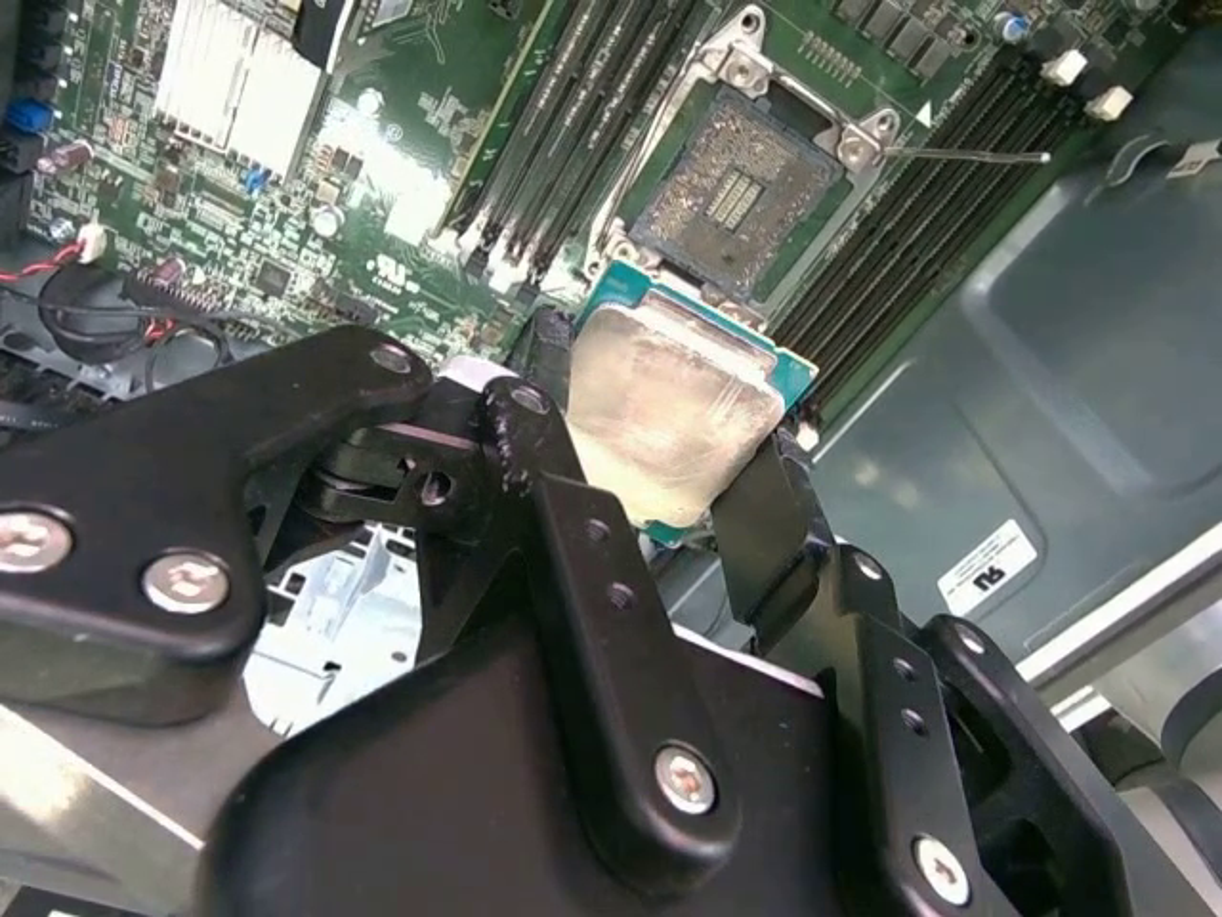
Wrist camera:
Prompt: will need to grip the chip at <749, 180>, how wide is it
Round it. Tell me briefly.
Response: Edge to edge, the chip at <749, 180> spans 5 cm.

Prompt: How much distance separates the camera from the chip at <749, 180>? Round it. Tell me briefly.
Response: The distance from the camera to the chip at <749, 180> is 26 cm.

